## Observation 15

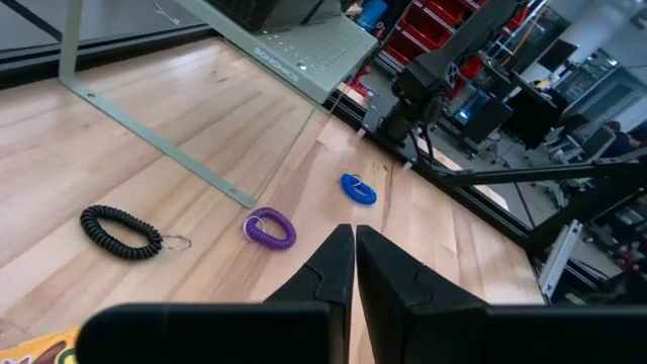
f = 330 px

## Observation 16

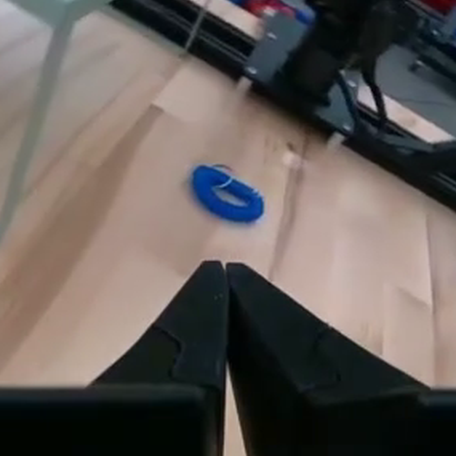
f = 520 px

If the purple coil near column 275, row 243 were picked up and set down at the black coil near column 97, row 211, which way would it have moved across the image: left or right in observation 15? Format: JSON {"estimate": "left"}
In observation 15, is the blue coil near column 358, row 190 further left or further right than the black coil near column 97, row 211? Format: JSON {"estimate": "right"}
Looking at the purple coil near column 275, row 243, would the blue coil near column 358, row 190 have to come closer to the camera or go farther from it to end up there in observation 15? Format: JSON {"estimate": "closer"}
